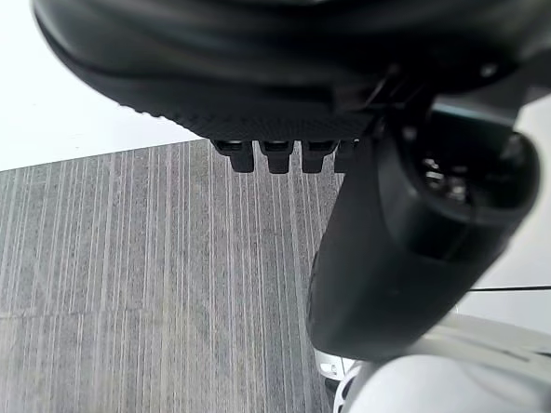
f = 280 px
Q: Is it the dark striped floor at 146,289 or the point at 238,43 that's farther from the camera?
A: The dark striped floor at 146,289
Q: what depth is the point at 51,176 at
Measure in cm.
A: 82.9 cm
Q: Along the viewing direction, how far away is the point at 339,231 in cm?
A: 6.8 cm
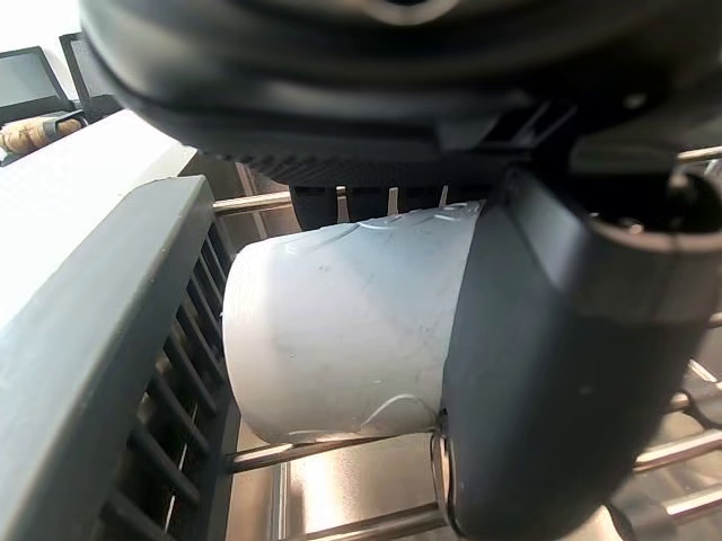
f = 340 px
Q: Is it the point at 40,508 or the point at 65,351 that's farther from the camera?
A: The point at 65,351
Q: what depth is the cup at 337,328 at
Measure in cm.
A: 7.7 cm
Q: Along the viewing direction, how far away is the point at 299,349 in cm?
A: 7.8 cm
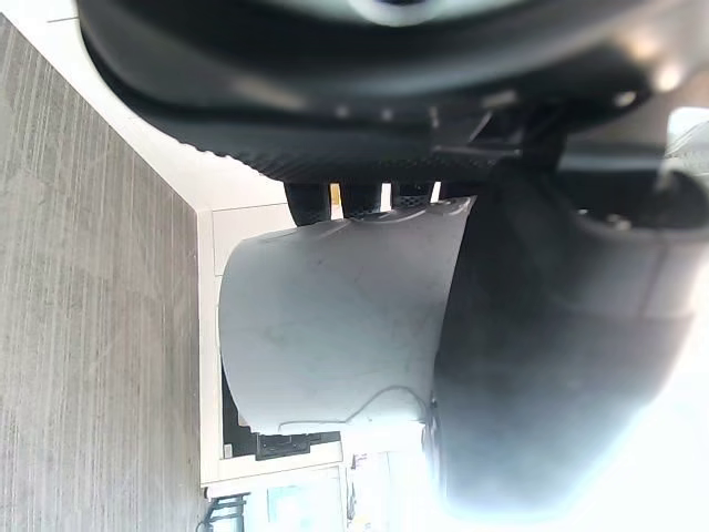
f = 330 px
Q: Is it the point at 37,343 or the cup at 334,321 that's farther from the camera?
A: The point at 37,343
Q: what depth is the point at 48,309 at
Measure in cm.
A: 100.4 cm
Q: Along the viewing direction, how far away is the point at 24,338 in cm?
A: 91.8 cm
